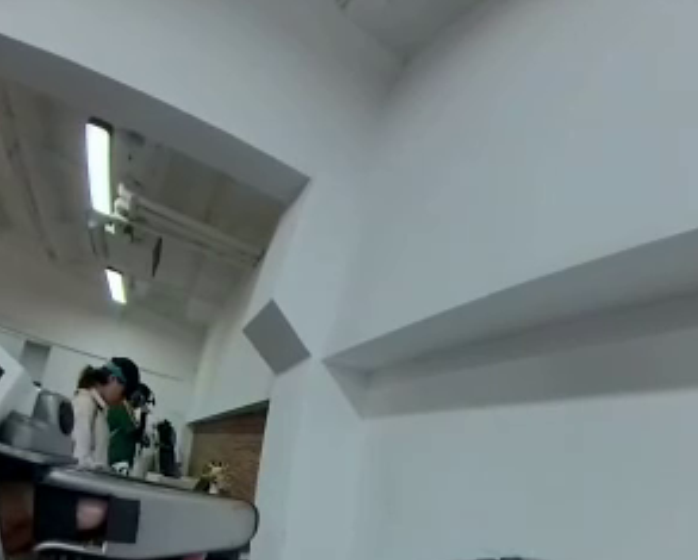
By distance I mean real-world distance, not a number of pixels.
As the crow flies, the point at (325, 215) to the point at (434, 194) is five hundred twenty-four millimetres.
Measured from the camera, the closer of the point at (287, 229) and the point at (494, 148) is the point at (494, 148).
As far as I can tell, the point at (325, 215) is one thousand two hundred eighty-nine millimetres from the camera.
distance from the point at (494, 148) to the point at (287, 229) is roughly eight hundred two millimetres
